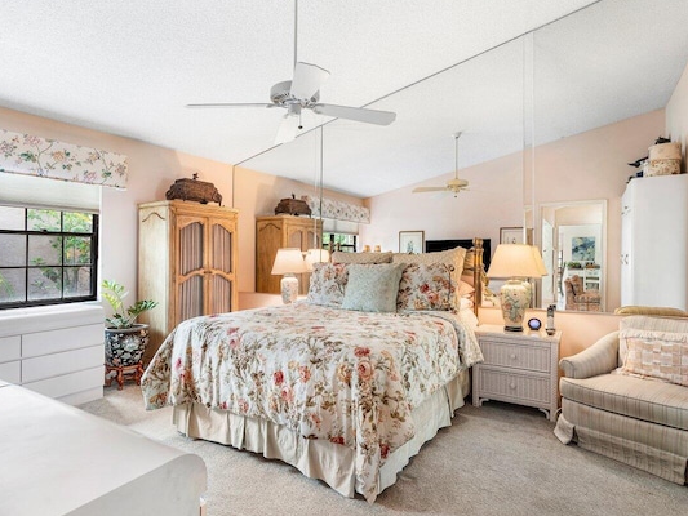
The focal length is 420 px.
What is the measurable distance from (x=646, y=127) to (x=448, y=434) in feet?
8.52

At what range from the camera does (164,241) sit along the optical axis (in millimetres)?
3884

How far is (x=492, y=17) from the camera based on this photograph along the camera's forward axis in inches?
122

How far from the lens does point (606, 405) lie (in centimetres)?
255

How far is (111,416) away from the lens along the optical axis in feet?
9.95

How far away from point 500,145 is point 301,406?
289cm

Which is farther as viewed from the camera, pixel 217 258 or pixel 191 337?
pixel 217 258

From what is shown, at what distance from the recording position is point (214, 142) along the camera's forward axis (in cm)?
434

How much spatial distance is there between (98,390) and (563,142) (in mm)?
4331

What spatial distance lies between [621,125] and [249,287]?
3920 mm

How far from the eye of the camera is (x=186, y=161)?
453cm

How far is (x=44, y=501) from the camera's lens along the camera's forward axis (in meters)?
0.50

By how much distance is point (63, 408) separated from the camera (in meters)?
0.84

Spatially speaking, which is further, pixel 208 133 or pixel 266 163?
pixel 266 163

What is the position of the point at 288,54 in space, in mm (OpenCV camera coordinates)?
(-392, -1414, 2879)

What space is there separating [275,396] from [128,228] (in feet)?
8.83

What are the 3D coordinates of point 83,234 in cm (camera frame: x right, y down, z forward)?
(-245, -22, 377)

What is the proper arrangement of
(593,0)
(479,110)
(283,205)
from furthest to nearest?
1. (283,205)
2. (479,110)
3. (593,0)

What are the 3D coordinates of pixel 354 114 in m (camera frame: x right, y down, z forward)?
(0.06, -0.88, 2.55)

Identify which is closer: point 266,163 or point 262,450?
point 262,450

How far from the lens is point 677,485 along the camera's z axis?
2.31 meters

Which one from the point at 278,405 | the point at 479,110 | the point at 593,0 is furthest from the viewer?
the point at 479,110

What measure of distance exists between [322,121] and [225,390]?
3095 millimetres
